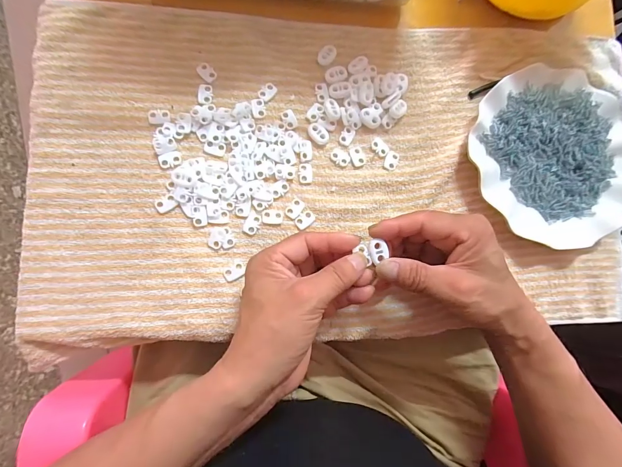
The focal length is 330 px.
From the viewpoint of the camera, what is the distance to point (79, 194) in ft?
0.915

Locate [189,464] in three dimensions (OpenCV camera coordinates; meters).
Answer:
(-0.080, 0.152, 0.217)

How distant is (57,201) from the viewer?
27.6 centimetres

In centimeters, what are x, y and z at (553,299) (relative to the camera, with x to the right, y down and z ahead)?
(24.6, 6.7, 33.5)

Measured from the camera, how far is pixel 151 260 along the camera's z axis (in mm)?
282

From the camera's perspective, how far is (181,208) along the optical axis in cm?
28.8

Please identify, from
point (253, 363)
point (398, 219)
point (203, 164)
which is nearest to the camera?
point (253, 363)

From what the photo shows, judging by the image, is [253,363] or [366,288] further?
[366,288]

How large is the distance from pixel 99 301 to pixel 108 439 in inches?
4.13

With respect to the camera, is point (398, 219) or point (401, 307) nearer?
point (398, 219)

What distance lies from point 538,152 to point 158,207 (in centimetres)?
37.7

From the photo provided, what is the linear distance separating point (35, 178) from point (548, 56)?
0.519m

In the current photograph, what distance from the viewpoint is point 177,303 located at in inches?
11.09

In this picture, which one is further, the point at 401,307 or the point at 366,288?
the point at 401,307

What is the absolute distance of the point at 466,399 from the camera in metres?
0.368

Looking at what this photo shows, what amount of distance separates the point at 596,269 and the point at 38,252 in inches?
20.81

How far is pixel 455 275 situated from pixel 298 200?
0.148 metres

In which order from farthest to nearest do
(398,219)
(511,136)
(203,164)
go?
(511,136) → (203,164) → (398,219)

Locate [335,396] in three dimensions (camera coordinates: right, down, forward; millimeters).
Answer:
(27, 175, 353)

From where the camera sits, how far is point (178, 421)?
0.212 m

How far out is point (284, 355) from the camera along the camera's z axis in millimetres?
214

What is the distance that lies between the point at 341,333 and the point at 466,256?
0.128m

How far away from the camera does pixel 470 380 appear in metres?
0.372
